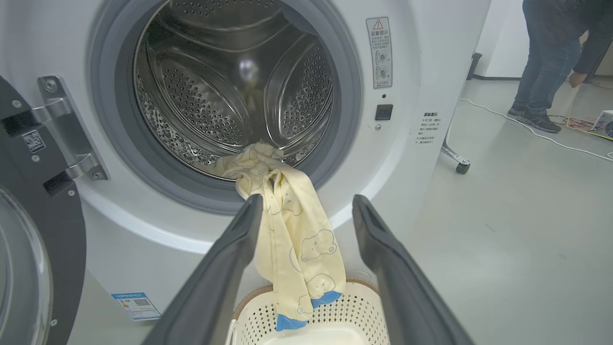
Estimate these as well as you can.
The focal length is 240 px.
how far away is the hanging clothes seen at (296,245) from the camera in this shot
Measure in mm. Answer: approx. 407 mm
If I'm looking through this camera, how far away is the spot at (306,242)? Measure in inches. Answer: approx. 15.9 in
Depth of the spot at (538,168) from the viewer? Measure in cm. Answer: approx. 111.6 cm
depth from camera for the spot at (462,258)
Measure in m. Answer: approx. 0.685 m
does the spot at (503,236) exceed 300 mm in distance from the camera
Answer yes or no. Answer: yes
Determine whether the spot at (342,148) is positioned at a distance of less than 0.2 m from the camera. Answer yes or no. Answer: no
